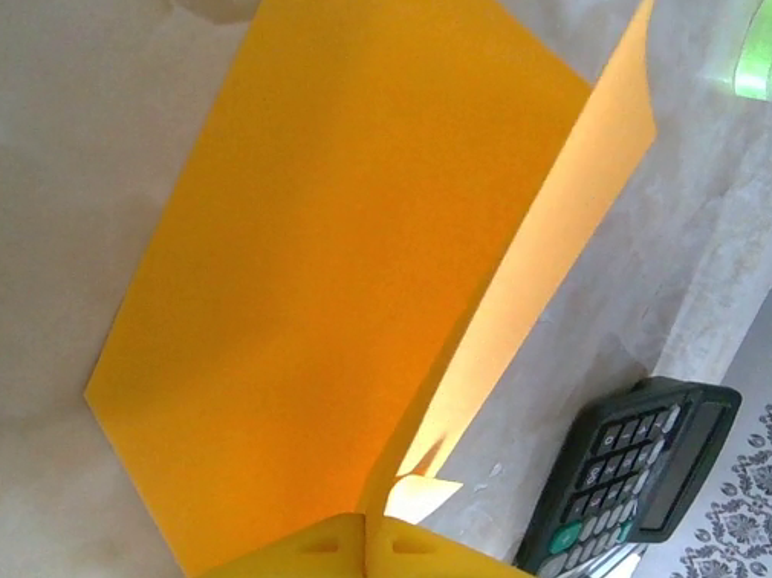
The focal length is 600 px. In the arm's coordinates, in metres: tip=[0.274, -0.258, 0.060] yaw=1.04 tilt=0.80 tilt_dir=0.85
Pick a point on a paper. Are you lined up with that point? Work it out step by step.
Paper: pixel (389, 126)
Going straight down, the gripper lands at: (211, 414)
Offset right in the image ≈ 0.048 m
Offset up in the image ≈ 0.047 m
Image right, in the arm's axes = (cos(yaw), sin(yaw)) = (cos(1.04), sin(1.04)) = (0.506, 0.862)
Image up, in the arm's axes = (-sin(yaw), cos(yaw)) = (-0.862, 0.506)
Move = offset right × image right + offset up × image up = 0.048 × (0.506, 0.862) + 0.047 × (-0.862, 0.506) = (-0.016, 0.065) m
New position = tip + move = (0.274, -0.258) + (-0.016, 0.065) = (0.258, -0.193) m
Distance to move = √((-0.016)² + 0.065²) = 0.067 m
Lined up (within 0.02 m)? 0.067 ≥ 0.02, so no
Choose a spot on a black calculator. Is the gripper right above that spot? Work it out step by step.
Black calculator: pixel (639, 451)
Going straight down, the gripper lands at: (211, 414)
Offset right in the image ≈ 0.232 m
Offset up in the image ≈ -0.160 m
Image right, in the arm's axes = (cos(yaw), sin(yaw)) = (cos(1.04), sin(1.04)) = (0.506, 0.862)
Image up, in the arm's axes = (-sin(yaw), cos(yaw)) = (-0.862, 0.506)
Move = offset right × image right + offset up × image up = 0.232 × (0.506, 0.862) + (-0.160) × (-0.862, 0.506) = (0.255, 0.119) m
New position = tip + move = (0.274, -0.258) + (0.255, 0.119) = (0.529, -0.139) m
Distance to move = √(0.255² + 0.119²) = 0.281 m
Lined up (within 0.02 m)? 0.281 ≥ 0.02, so no
